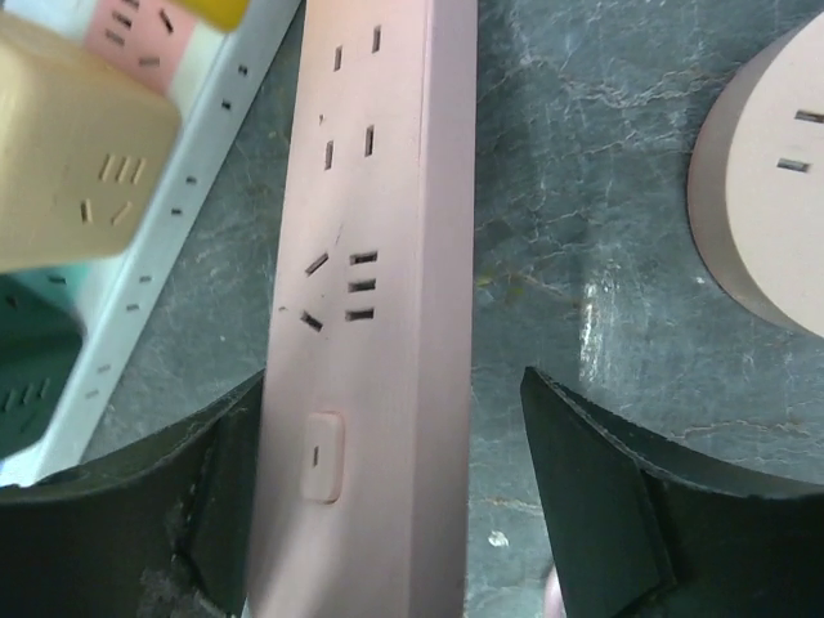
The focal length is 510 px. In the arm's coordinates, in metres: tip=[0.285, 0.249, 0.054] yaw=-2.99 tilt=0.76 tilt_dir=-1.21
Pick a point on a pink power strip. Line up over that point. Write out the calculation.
Pink power strip: pixel (142, 35)
Where the gripper would land: (403, 380)
Offset right in the picture ≈ -0.085 m
Offset up in the picture ≈ 0.106 m
Picture right, in the arm's axes = (cos(yaw), sin(yaw)) = (cos(-2.99), sin(-2.99)) = (-0.989, -0.151)
Picture up, in the arm's axes = (-sin(yaw), cos(yaw)) = (0.151, -0.989)
Move = offset right × picture right + offset up × picture up = -0.085 × (-0.989, -0.151) + 0.106 × (0.151, -0.989) = (0.100, -0.092) m
New position = tip + move = (0.285, 0.249) + (0.100, -0.092) = (0.385, 0.157) m
Length of the move = √(0.100² + (-0.092)²) = 0.136 m
Lined up already (within 0.02 m)? 0.136 ≥ 0.02, so no
